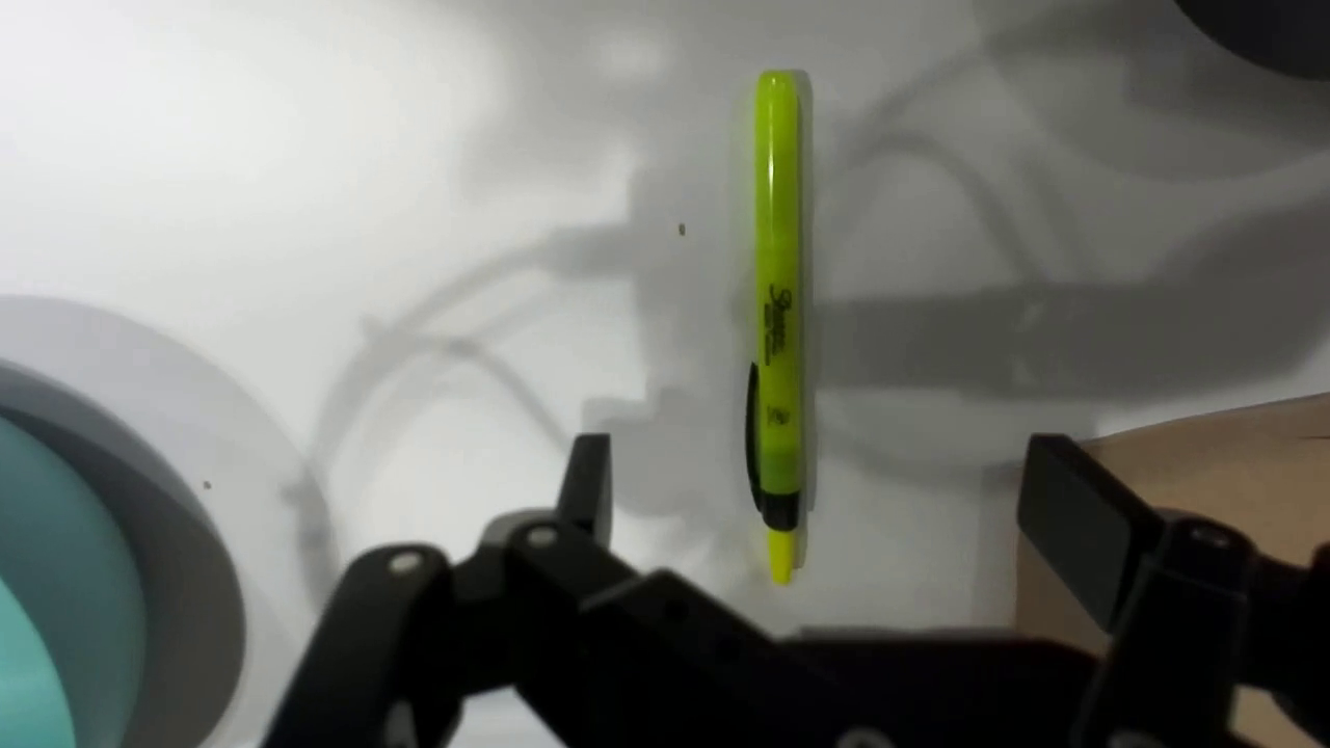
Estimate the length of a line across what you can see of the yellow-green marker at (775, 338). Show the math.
Physical span ~ 15.7 cm
Edge pixels: (775, 72), (775, 582)
Apparent span = 582 - 72 = 510 px
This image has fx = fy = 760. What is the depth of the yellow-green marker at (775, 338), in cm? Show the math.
Depth = focal length * physical span / apparent span = 760 * 15.7 / 510 = 23.4 cm
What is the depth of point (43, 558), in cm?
19.4
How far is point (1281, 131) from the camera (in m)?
0.217
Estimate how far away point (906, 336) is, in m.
0.234
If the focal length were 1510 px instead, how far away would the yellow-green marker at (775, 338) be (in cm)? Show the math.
Depth = focal length * physical span / apparent span = 1510 * 15.7 / 510 = 46.5 cm
